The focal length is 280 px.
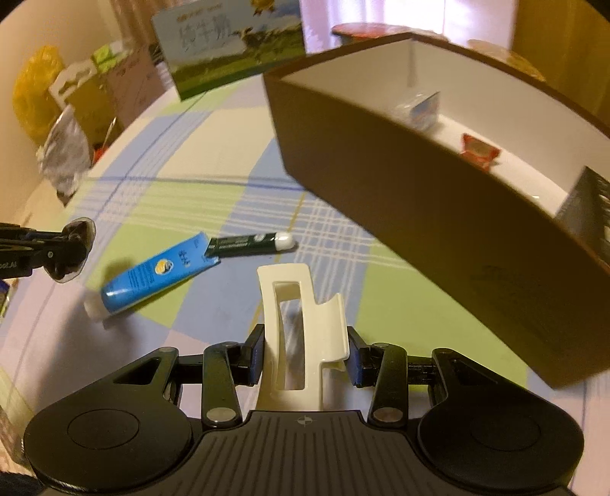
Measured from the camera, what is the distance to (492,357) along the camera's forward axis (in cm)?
16.8

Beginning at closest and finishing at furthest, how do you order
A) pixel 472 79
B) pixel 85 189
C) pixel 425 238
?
pixel 425 238
pixel 472 79
pixel 85 189

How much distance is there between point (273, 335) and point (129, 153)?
0.439 m

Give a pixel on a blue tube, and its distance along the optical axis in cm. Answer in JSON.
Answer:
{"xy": [152, 274], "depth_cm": 23.1}

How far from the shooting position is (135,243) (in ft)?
0.906

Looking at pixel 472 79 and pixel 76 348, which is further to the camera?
pixel 472 79

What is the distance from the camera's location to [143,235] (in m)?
0.281

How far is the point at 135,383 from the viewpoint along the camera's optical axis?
6.8cm

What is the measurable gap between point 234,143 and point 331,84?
15.6 centimetres

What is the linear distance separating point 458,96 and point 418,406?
1.183 ft

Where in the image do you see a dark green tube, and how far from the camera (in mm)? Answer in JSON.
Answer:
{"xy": [248, 242], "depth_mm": 241}

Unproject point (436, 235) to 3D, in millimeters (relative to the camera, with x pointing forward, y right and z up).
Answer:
(171, 87, 17)

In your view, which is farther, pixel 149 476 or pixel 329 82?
pixel 329 82

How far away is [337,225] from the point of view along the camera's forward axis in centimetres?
25.3

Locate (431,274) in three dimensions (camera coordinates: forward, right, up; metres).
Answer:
(0.206, 0.099, -0.011)

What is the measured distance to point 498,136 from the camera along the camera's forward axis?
0.277 metres

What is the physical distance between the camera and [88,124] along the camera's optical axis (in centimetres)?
81.3

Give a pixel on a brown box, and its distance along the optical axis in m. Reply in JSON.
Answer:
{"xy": [400, 198], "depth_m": 0.177}

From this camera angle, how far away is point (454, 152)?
11.9 centimetres

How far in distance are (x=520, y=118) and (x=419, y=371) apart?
338 mm
